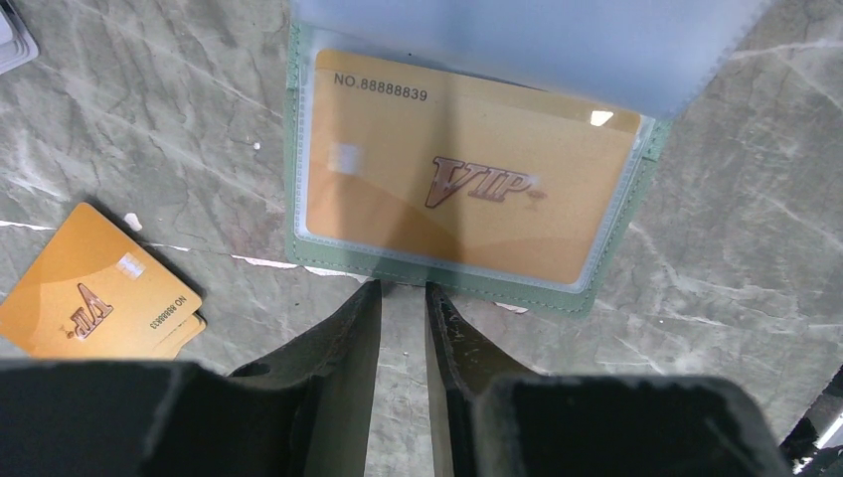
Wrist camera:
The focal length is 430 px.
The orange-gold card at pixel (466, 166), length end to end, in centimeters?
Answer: 9
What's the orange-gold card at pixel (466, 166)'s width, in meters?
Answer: 0.05
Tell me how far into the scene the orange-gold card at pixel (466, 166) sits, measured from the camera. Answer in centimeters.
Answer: 12
